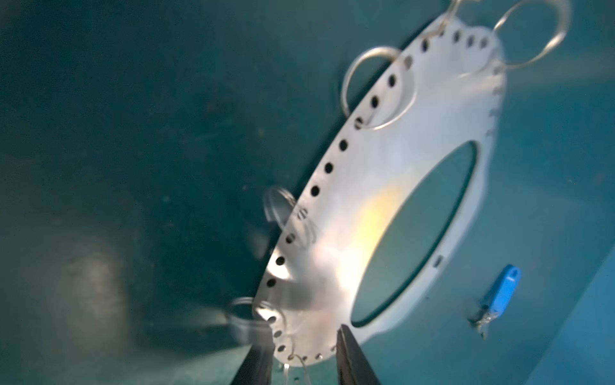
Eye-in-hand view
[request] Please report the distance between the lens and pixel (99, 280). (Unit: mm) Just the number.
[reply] 64
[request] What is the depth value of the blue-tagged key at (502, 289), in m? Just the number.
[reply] 0.198
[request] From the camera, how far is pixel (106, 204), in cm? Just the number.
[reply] 5.9
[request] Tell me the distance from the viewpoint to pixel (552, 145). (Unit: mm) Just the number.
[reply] 157
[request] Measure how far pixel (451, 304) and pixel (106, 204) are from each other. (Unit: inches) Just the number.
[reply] 8.7
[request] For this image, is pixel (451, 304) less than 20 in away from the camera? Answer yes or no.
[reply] Yes.
